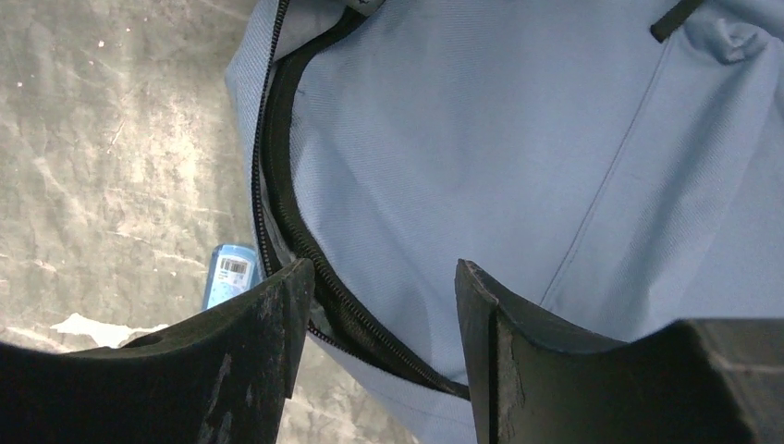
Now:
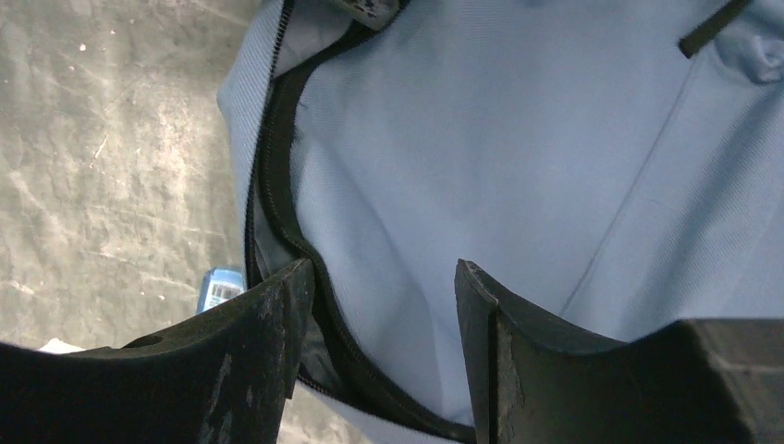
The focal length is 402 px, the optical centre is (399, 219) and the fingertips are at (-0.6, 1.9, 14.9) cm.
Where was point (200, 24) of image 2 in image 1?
[207, 21]
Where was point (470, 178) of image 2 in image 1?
[459, 156]
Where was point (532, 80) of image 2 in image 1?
[513, 64]
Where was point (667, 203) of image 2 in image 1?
[645, 177]
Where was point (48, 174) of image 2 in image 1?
[69, 160]
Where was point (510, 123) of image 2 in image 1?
[495, 104]
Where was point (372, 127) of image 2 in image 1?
[365, 110]
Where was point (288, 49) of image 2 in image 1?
[288, 33]
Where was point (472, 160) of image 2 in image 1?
[461, 139]
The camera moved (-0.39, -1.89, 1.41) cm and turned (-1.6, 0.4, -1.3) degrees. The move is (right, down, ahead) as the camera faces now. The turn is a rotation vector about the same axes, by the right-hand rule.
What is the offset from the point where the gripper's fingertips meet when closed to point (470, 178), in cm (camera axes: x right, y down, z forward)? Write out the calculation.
Same point in image 1: (459, 156)
Lens distortion: small
Without the rotation = (459, 156) rotated by (1.6, -0.4, 1.3) degrees = (458, 146)
Shift in y = 146 - 178 = -32 px
Pixels from centre = 146 - 219 = -73 px
Depth = (focal length · move down - pixels from centre · move ahead) / shift = (402 · (-1.89) - (-73) · 1.41) / (-32) = (-759.78 - (-102.93)) / (-32) = -656.85 / (-32) = 20.5 cm
Right of the camera = (x - centre x) · depth / focal length = (470 - 399) · 20.5 / 402 = 3.6 cm
Down from the camera = (y - centre y) · depth / focal length = (178 - 219) · 20.5 / 402 = -2.1 cm
Offset = (right, down, depth) - fingertips = (3.6, -2.1, 20.5) - (-0.6, 1.9, 14.9) = (4.2, -4.0, 5.6) cm
Between the fingers? no
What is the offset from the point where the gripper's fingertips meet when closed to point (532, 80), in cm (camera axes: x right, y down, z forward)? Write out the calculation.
Same point in image 1: (513, 64)
Lens distortion: small
Without the rotation = (513, 64) rotated by (1.6, -0.4, 1.3) degrees = (515, 54)
Shift in y = 54 - 80 = -26 px
Pixels from centre = 54 - 219 = -165 px
Depth = (focal length · move down - pixels from centre · move ahead) / shift = (402 · (-1.89) - (-165) · 1.41) / (-26) = (-759.78 - (-232.65)) / (-26) = -527.13 / (-26) = 20.3 cm
Right of the camera = (x - centre x) · depth / focal length = (532 - 399) · 20.3 / 402 = 6.7 cm
Down from the camera = (y - centre y) · depth / focal length = (80 - 219) · 20.3 / 402 = -7.0 cm
Offset = (right, down, depth) - fingertips = (6.7, -7.0, 20.3) - (-0.6, 1.9, 14.9) = (7.3, -8.9, 5.4) cm
Between the fingers? no
